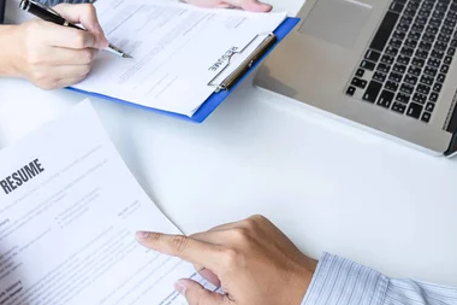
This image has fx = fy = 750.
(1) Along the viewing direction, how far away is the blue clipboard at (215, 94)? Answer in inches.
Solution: Around 31.1 in.
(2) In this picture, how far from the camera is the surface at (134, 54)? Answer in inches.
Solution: The surface at (134, 54) sits about 33.8 in away.
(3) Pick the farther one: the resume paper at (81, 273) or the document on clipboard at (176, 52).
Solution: It would be the document on clipboard.
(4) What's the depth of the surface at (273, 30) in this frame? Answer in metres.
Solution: Maybe 0.840 m.
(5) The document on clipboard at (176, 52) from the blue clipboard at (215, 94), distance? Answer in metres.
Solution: Somewhere around 0.090 m.
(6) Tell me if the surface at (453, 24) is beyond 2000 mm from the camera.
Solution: No
